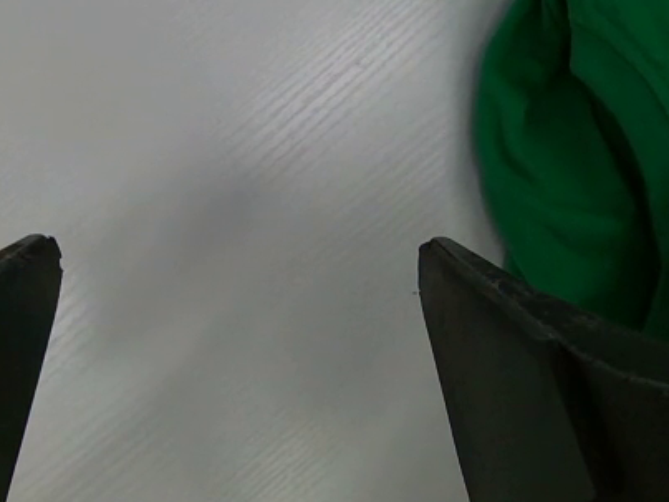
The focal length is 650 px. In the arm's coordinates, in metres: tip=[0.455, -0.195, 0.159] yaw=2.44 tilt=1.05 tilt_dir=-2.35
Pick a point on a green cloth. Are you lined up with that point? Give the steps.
Green cloth: at (633, 131)
Spot straight below the gripper: (210, 260)
Offset right in the picture ≈ 0.179 m
Offset up in the picture ≈ 0.053 m
Picture right, in the arm's axes = (cos(yaw), sin(yaw)) = (cos(2.44), sin(2.44)) = (-0.764, 0.645)
Picture up, in the arm's axes = (-sin(yaw), cos(yaw)) = (-0.645, -0.764)
Move = offset right × picture right + offset up × picture up = 0.179 × (-0.764, 0.645) + 0.053 × (-0.645, -0.764) = (-0.171, 0.075) m
Goal = tip + move = (0.455, -0.195) + (-0.171, 0.075) = (0.284, -0.120) m
Distance to move = √((-0.171)² + 0.075²) = 0.187 m
Lined up (within 0.02 m)? 0.187 ≥ 0.02, so no
